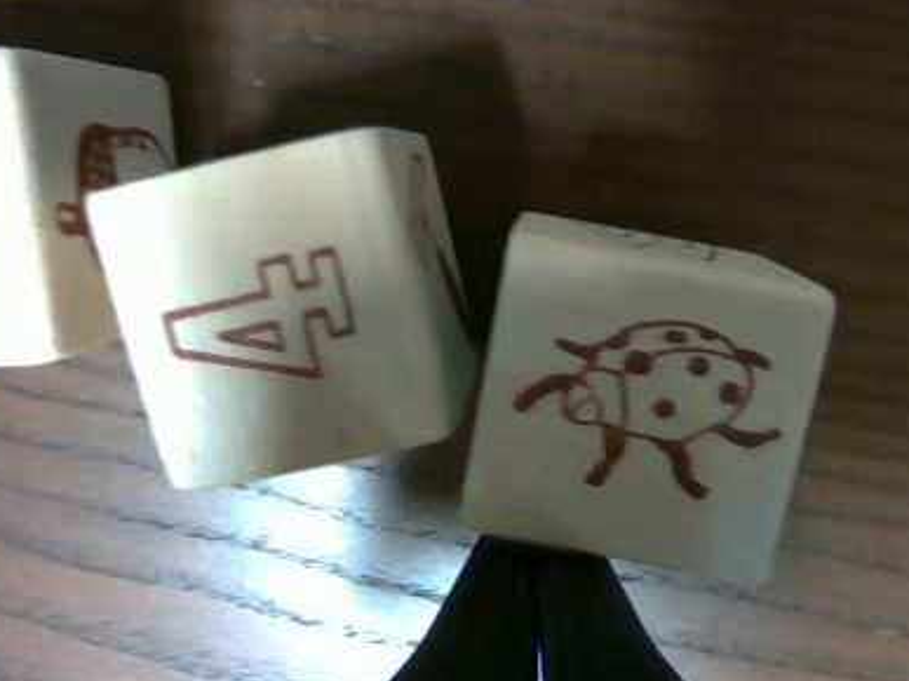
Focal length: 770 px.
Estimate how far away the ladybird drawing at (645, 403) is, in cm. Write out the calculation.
Real size ≈ 2.0 cm
Edges: (523, 388), (740, 416)
Apparent size = √((740 - 523)² + (416 - 388)²) = 219 px
Depth = focal length × real size / apparent size = 770 × 2.0 / 219 = 7.0 cm
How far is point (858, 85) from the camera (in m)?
0.09
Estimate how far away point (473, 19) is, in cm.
9.5
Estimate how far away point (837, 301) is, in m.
0.10
